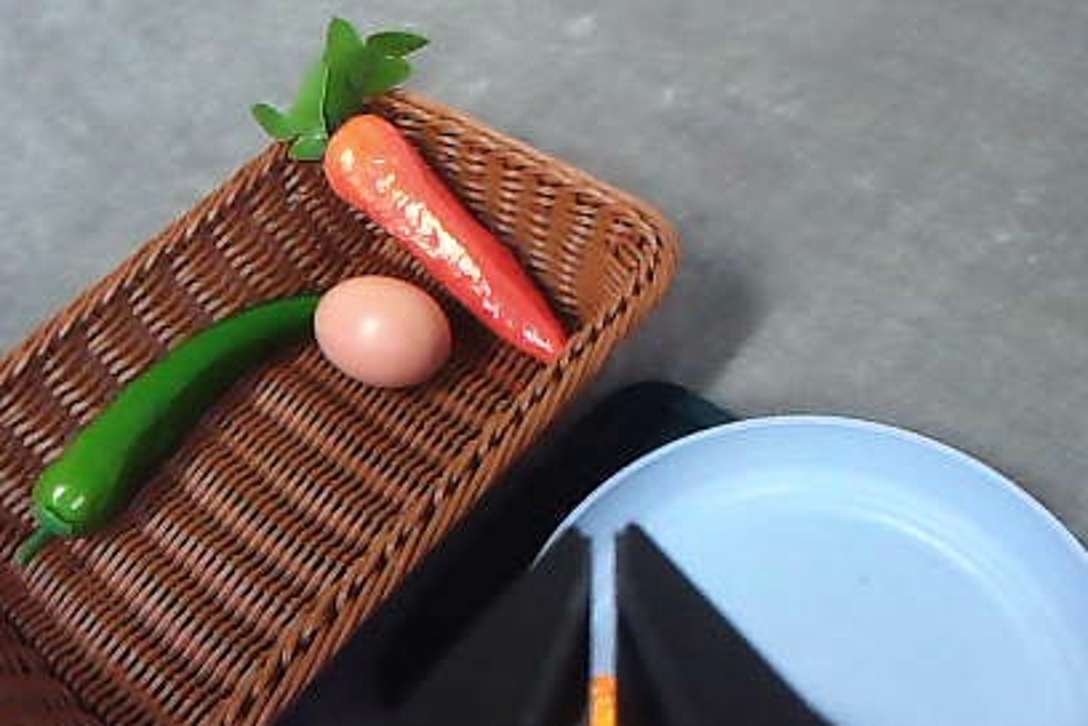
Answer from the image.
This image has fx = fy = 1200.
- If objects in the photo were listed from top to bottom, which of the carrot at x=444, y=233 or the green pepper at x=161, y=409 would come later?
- the green pepper
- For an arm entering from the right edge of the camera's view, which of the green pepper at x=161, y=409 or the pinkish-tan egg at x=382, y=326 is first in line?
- the pinkish-tan egg
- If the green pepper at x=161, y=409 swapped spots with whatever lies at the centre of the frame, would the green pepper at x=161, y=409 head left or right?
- right
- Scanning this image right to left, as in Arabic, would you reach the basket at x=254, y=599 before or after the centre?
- after
